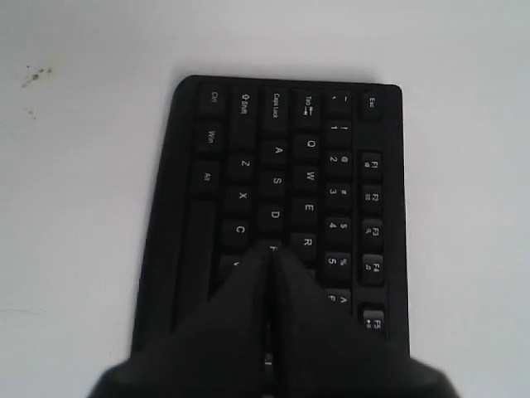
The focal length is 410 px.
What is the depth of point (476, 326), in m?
0.231
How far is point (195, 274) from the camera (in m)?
0.218
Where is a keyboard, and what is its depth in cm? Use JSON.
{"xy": [275, 162], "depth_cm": 23.4}
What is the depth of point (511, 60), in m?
0.271
